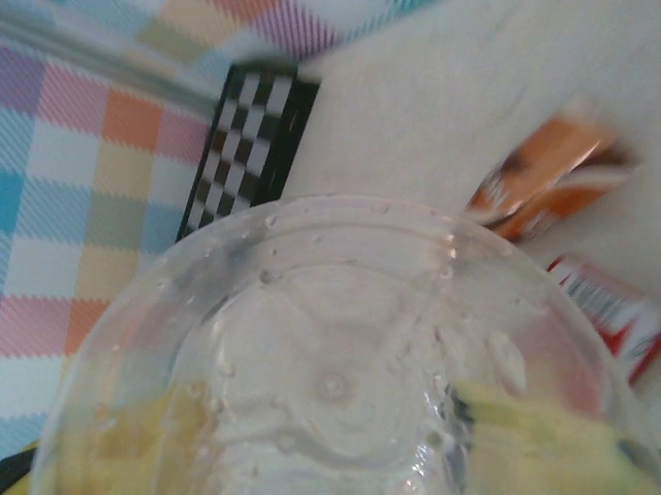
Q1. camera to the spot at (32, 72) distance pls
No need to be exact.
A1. 58 centimetres from the camera.

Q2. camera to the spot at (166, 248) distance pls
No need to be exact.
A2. 73 centimetres from the camera.

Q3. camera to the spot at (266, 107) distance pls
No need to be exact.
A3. 52 centimetres from the camera.

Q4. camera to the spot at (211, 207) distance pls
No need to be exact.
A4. 59 centimetres from the camera.

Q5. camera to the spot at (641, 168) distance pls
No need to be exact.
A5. 26 centimetres from the camera.

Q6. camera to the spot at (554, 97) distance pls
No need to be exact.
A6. 31 centimetres from the camera.

